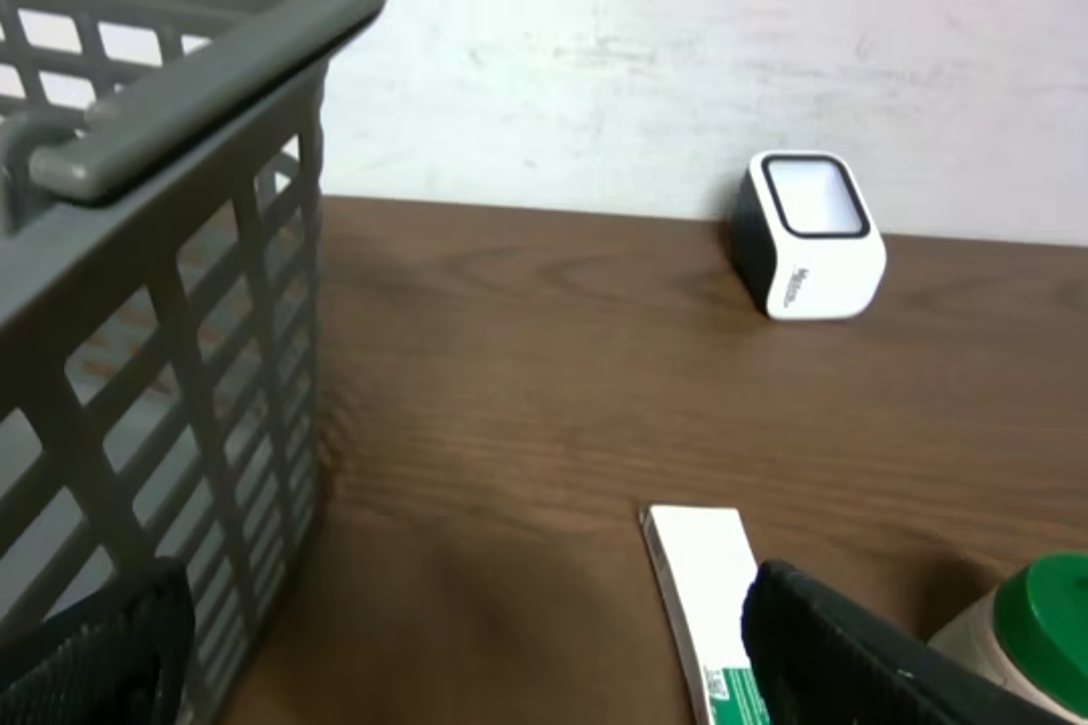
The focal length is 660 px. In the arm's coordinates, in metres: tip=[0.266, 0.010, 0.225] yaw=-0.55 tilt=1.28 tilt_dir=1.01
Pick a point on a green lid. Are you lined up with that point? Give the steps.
Green lid: pixel (1048, 607)
Going straight down, the gripper lands: below the picture
Gap right in the picture ~ 0.243 m
Gap up in the picture ~ 0.078 m
Picture right, in the arm's axes = (cos(yaw), sin(yaw)) = (cos(-0.55), sin(-0.55)) = (0.853, -0.523)
Picture up, in the arm's axes = (-sin(yaw), cos(yaw)) = (0.523, 0.853)
Move = gap right * picture right + gap up * picture up = 0.243 * (0.853, -0.523) + 0.078 * (0.523, 0.853) = (0.248, -0.061) m
Target = tip + move = (0.266, 0.010) + (0.248, -0.061) = (0.514, -0.051) m
Distance to move = sqrt(0.248**2 + (-0.061)**2) = 0.255 m
Lined up (within 0.02 m)? 0.255 >= 0.02, so no
